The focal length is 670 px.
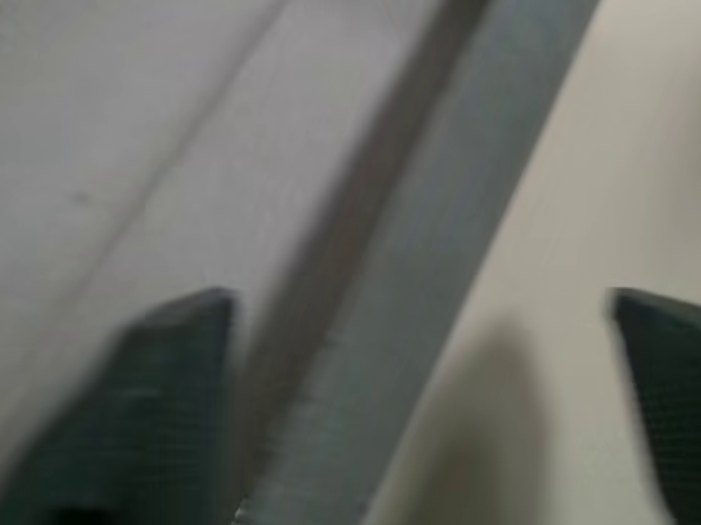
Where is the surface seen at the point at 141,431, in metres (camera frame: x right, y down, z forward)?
(-0.020, 0.016, 0.065)

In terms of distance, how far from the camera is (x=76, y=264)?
12.6 centimetres

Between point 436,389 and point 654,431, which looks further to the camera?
point 436,389

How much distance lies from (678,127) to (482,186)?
2.27 inches

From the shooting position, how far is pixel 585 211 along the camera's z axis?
12.8 cm

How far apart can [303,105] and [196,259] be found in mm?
41

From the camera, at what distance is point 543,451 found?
0.360ft

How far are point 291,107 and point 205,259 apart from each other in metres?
0.039

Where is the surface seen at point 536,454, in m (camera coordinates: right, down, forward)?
(0.030, 0.032, 0.110)

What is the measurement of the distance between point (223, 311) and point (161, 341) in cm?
1.6

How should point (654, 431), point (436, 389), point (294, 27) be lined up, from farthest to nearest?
point (294, 27) > point (436, 389) > point (654, 431)

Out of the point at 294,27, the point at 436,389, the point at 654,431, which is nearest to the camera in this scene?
the point at 654,431

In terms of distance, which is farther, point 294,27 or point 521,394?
point 294,27

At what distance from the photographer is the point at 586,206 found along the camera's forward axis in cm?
12.8

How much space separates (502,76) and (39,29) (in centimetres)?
10.7

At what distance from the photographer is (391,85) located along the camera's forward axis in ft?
0.469

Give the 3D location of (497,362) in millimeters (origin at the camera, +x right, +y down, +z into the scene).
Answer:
(26, 17, 117)

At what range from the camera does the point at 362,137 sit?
0.138m

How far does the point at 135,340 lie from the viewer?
0.083m

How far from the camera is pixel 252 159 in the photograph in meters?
0.137

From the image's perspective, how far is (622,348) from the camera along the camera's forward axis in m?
0.099

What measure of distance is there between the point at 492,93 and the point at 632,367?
48mm

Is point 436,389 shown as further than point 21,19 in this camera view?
No
